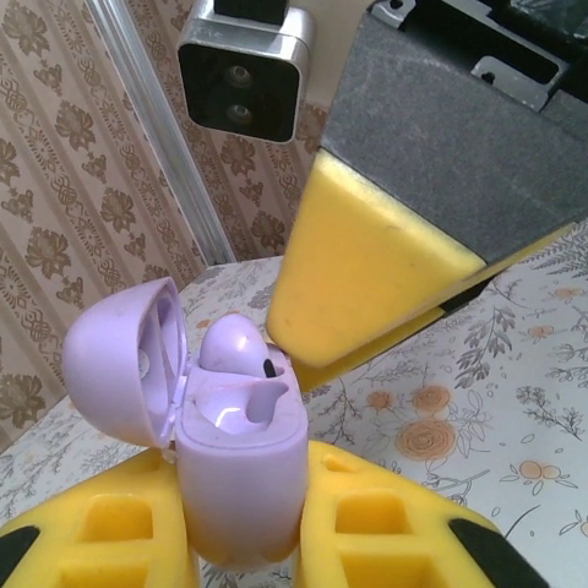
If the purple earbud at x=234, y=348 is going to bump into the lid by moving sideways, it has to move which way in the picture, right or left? left
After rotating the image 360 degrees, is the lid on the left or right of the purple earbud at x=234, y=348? left
